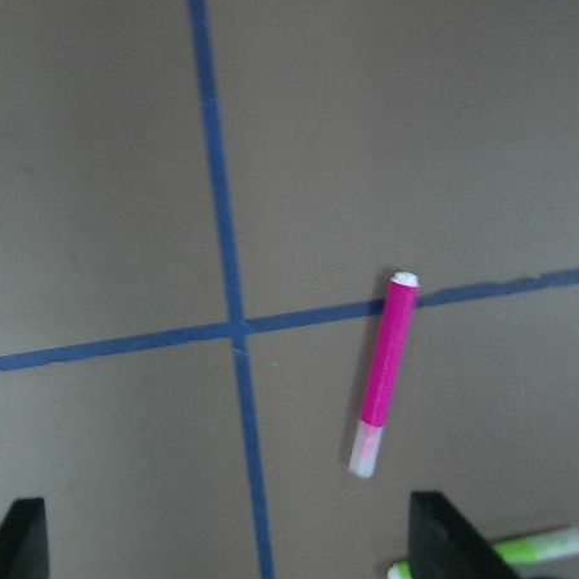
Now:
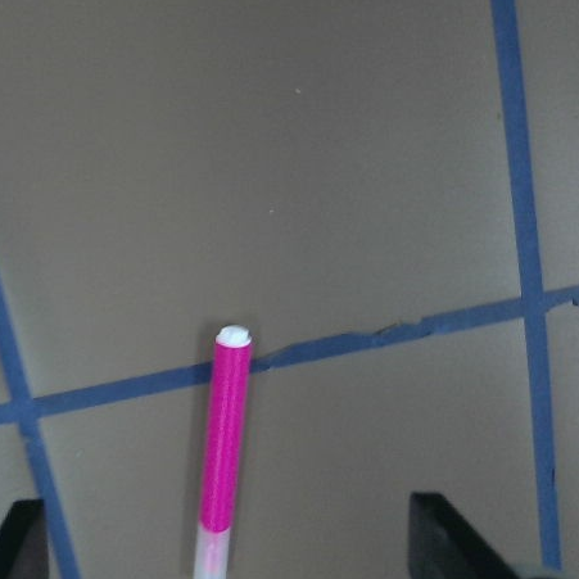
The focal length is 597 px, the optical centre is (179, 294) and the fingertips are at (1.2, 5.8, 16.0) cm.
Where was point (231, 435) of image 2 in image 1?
[395, 353]
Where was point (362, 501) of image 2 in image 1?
[483, 414]
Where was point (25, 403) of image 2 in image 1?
[238, 323]
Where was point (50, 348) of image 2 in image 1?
[264, 283]
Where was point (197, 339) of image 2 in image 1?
[374, 281]
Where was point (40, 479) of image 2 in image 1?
[241, 382]
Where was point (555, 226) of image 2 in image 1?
out of view
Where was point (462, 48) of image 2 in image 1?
out of view
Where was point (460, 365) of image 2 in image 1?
[565, 312]
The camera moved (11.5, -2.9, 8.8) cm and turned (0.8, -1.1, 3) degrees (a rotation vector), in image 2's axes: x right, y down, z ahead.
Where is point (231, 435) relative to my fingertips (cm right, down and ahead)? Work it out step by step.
Match in image 1: (395, 353)
Lens distortion: small
With the camera's turn undone = (395, 353) rotated by (-0.8, 1.1, -3) degrees = (411, 350)
Shift in x = 411 - 231 = 180 px
Pixels from centre = 411 - 179 = 232 px
Depth = (focal length * move right - pixels from centre * move ahead) / shift = (597 * 11.5 - 232 * 8.8) / 180 = (6865.5 - 2041.6) / 180 = 4823.9 / 180 = 26.8 cm
Right of the camera = (x - centre x) * depth / focal length = (231 - 179) * 26.8 / 597 = 2.3 cm
Down from the camera = (y - centre y) * depth / focal length = (435 - 294) * 26.8 / 597 = 6.3 cm
From the fingertips = (right, down, depth) - fingertips = (2.3, 6.3, 26.8) - (1.2, 5.8, 16.0) = (1.1, 0.5, 10.8) cm
Is that point where the fingertips would close? no
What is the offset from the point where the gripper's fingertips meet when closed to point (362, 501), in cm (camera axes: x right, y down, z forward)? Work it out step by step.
Match in image 1: (483, 414)
Lens distortion: small
With the camera's turn undone = (483, 414) rotated by (-0.8, 1.1, -3) degrees = (505, 407)
Shift in x = 505 - 362 = 143 px
Pixels from centre = 505 - 179 = 326 px
Depth = (focal length * move right - pixels from centre * move ahead) / shift = (597 * 11.5 - 326 * 8.8) / 143 = (6865.5 - 2868.8) / 143 = 3996.7 / 143 = 27.9 cm
Right of the camera = (x - centre x) * depth / focal length = (362 - 179) * 27.9 / 597 = 8.6 cm
Down from the camera = (y - centre y) * depth / focal length = (501 - 294) * 27.9 / 597 = 9.7 cm
From the fingertips = (right, down, depth) - fingertips = (8.6, 9.7, 27.9) - (1.2, 5.8, 16.0) = (7.4, 3.9, 11.9) cm
Is that point where the fingertips would close? no
